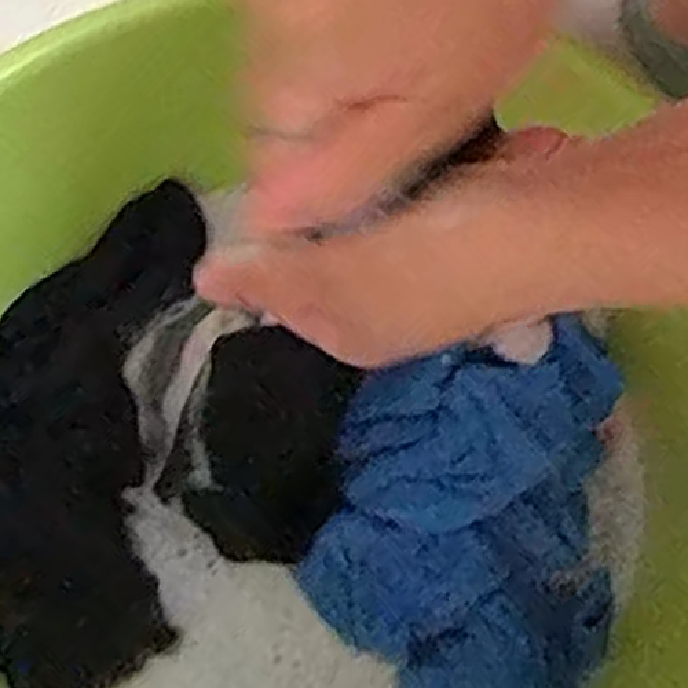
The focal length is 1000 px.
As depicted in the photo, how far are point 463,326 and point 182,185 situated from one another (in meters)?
0.358

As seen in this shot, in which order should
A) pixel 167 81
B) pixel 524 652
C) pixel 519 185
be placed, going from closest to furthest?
pixel 519 185, pixel 524 652, pixel 167 81

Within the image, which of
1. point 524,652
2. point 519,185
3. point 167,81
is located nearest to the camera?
point 519,185

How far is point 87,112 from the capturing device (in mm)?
539

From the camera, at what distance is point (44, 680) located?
0.508m

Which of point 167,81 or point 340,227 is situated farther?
point 167,81

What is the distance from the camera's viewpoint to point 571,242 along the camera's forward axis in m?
0.250

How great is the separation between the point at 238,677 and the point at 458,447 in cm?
16.1

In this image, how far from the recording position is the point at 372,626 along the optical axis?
505 millimetres

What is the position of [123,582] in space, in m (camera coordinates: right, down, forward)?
(-0.113, 0.122, 0.531)

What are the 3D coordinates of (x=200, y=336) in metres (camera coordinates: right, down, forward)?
(-0.082, -0.005, 0.577)

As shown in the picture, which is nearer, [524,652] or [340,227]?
[340,227]

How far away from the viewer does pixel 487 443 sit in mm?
498

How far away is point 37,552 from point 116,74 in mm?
253

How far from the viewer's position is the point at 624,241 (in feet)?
0.805

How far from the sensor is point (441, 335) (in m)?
0.282

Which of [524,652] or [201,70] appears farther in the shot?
[201,70]

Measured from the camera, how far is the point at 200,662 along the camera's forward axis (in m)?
0.521

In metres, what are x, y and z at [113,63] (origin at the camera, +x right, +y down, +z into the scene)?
(-0.123, -0.150, 0.529)

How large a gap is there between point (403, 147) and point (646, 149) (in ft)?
0.206

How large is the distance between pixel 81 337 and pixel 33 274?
0.162 ft

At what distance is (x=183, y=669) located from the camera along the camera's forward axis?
1.703ft

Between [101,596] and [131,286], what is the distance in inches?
6.60
